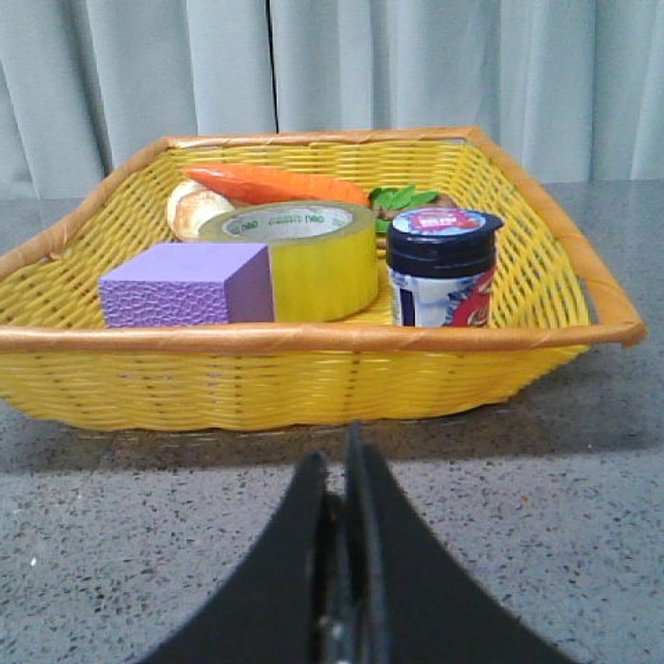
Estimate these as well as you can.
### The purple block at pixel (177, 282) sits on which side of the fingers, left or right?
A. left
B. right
A

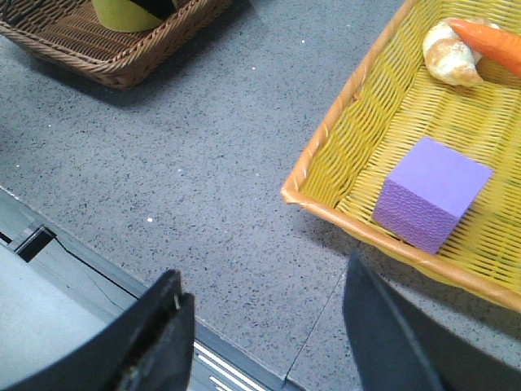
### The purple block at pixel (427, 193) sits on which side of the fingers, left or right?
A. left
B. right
B

